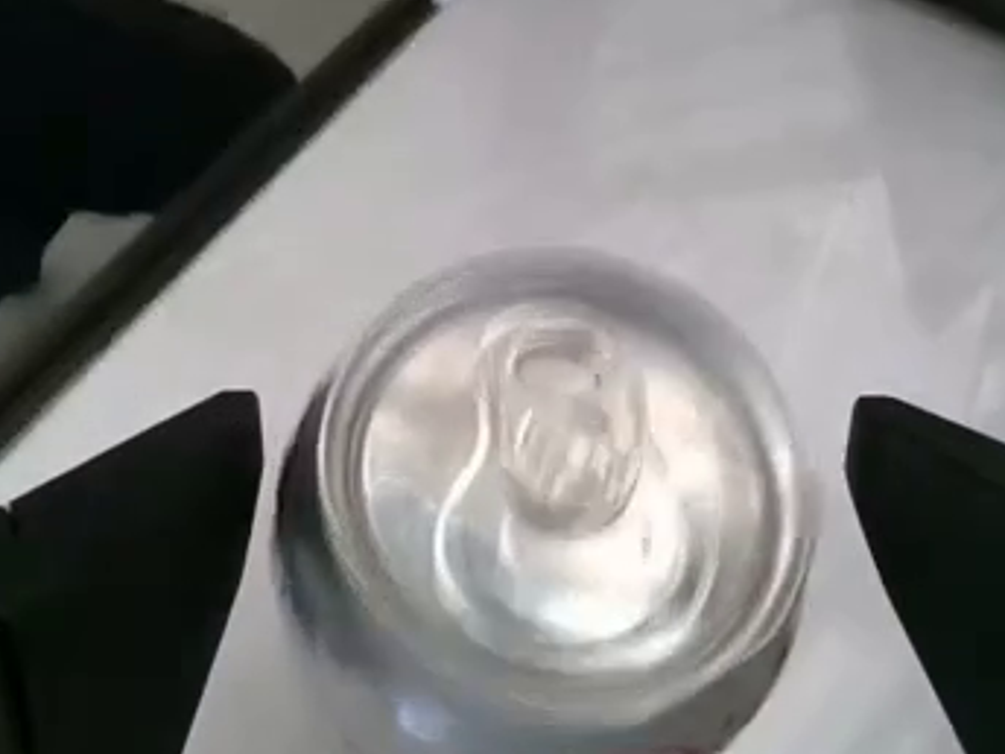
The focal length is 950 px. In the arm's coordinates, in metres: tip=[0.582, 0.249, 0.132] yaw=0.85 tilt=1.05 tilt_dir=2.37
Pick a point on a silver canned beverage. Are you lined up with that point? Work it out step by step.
Silver canned beverage: at (541, 527)
Where the gripper would land if it went straight down: (565, 435)
Offset right in the picture ≈ -0.004 m
Offset up in the picture ≈ -0.014 m
Picture right, in the arm's axes = (cos(yaw), sin(yaw)) = (cos(0.85), sin(0.85)) = (0.660, 0.751)
Picture up, in the arm's axes = (-sin(yaw), cos(yaw)) = (-0.751, 0.660)
Move = offset right × picture right + offset up × picture up = -0.004 × (0.660, 0.751) + (-0.014) × (-0.751, 0.660) = (0.008, -0.012) m
New position = tip + move = (0.582, 0.249) + (0.008, -0.012) = (0.590, 0.237) m
Length of the move = √(0.008² + (-0.012)²) = 0.014 m
Lined up (within 0.02 m)? 0.014 < 0.02, so yes
